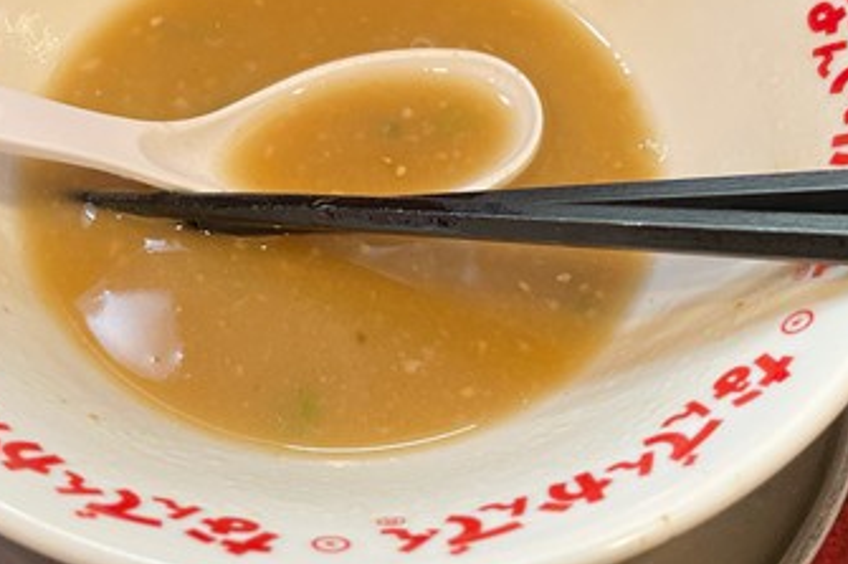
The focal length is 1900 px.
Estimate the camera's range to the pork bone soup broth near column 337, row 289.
352 mm
